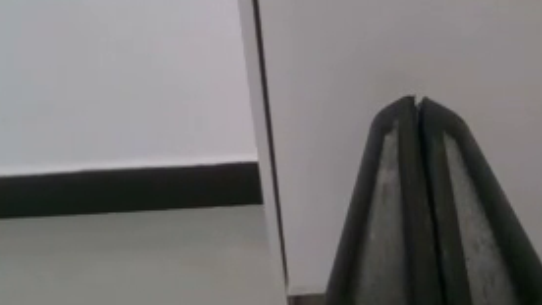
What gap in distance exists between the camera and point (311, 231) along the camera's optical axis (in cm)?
57.5

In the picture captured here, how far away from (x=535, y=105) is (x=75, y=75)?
0.563 metres

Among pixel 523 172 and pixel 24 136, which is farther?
pixel 24 136

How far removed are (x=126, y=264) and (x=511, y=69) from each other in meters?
0.601

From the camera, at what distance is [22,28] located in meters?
0.797

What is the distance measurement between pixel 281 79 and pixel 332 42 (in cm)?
4.6

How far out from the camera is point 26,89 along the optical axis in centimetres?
84.7

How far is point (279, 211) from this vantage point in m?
0.558

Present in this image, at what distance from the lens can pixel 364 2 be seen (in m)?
0.438

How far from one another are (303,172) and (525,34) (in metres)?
0.205

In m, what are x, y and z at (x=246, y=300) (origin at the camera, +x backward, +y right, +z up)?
(-0.837, -0.028, -0.188)

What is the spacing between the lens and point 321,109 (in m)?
0.491

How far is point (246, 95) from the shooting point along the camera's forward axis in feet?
2.765

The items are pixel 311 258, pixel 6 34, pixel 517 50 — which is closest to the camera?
pixel 517 50

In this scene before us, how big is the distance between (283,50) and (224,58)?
1.192 feet

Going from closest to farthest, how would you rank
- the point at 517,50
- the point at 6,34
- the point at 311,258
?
the point at 517,50, the point at 311,258, the point at 6,34

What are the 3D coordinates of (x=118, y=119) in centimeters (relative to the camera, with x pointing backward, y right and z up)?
(-87.0, -19.2, 4.3)

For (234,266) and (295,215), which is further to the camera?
(234,266)

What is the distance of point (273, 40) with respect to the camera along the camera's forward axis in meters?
0.451

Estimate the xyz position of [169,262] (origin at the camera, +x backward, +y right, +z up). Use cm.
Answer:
(-89.1, -13.1, -14.7)

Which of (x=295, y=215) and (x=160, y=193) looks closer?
(x=295, y=215)

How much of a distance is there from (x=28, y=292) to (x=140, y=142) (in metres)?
0.237

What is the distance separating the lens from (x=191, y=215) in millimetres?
944
